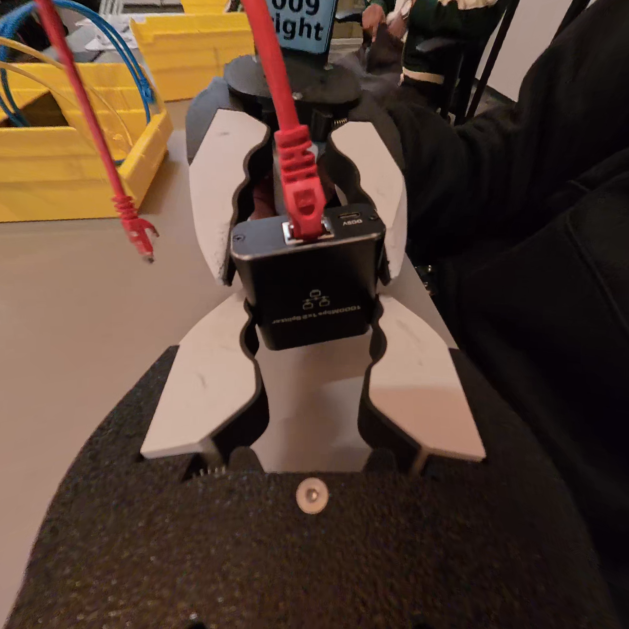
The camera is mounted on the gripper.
Comparing point (347,136) and point (119,285), the smaller distance from the camera belongs to point (347,136).
For point (181,126) versus point (590,338), the deeper object is point (181,126).
The estimated distance from point (373,286) to point (119,285) is 27.7 cm.
The front-to-back separation from point (234,362) back to point (373,286) is 2.4 cm.
From the lens, point (231,443) is about 6.7 cm away.
As the crow flies, point (231,443) to point (181,126) is 62.4 cm.
